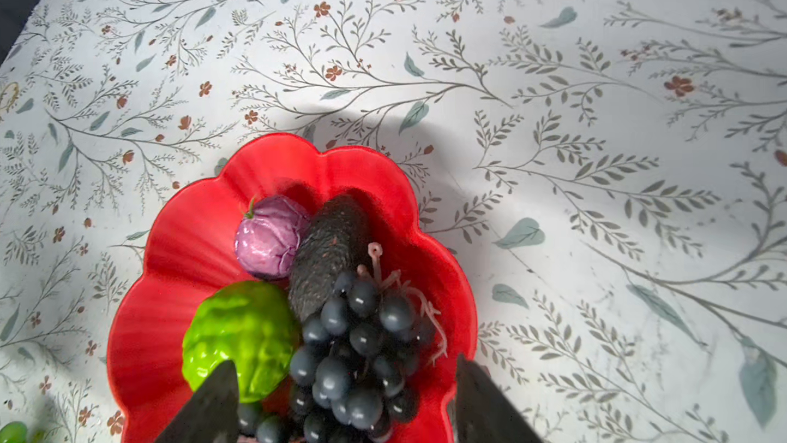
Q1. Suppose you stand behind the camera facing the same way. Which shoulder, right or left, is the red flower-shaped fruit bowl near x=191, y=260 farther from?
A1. right

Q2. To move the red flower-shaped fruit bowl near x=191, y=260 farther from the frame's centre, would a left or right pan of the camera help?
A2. right

